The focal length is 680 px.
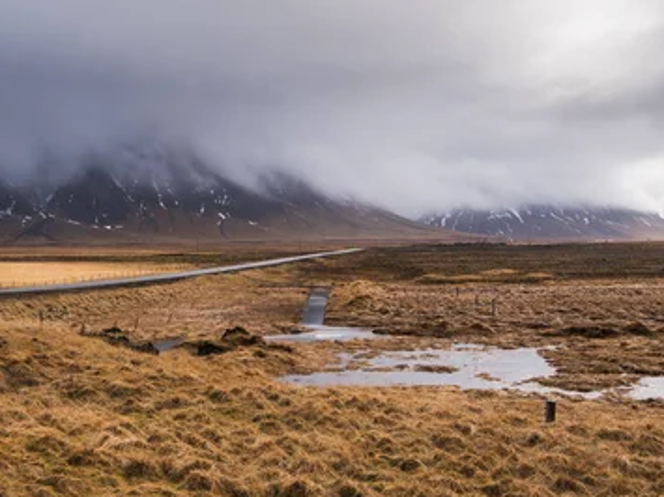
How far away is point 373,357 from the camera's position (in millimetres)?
33822

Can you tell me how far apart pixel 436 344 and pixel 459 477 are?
24.5 meters

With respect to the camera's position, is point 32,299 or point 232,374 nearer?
point 232,374

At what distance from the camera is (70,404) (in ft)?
55.4

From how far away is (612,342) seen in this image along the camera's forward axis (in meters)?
37.4

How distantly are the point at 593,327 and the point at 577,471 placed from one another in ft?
95.3

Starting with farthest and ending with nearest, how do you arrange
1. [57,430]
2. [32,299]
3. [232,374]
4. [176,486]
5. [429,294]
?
[429,294] > [32,299] > [232,374] > [57,430] > [176,486]

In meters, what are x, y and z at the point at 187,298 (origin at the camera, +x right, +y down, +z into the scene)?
(-14.21, 4.92, 65.34)

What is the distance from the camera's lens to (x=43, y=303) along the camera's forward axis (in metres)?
49.2

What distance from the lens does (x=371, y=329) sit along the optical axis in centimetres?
4464

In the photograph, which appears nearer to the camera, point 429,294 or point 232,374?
point 232,374

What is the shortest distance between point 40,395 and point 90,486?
7337 mm

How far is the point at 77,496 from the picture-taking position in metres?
10.6

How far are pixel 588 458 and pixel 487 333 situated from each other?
27.1 m

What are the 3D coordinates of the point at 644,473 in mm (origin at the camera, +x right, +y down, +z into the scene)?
(6318, 4624, 14744)

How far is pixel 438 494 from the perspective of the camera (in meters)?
12.8

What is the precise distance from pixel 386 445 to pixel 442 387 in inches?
413

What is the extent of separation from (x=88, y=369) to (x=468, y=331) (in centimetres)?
2716

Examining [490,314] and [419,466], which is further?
[490,314]

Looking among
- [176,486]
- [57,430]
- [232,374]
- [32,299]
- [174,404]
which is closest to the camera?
[176,486]

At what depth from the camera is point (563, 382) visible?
27277mm

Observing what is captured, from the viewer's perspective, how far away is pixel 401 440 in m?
16.1

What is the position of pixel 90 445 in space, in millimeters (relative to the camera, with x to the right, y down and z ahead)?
(-4835, 3977, 13035)
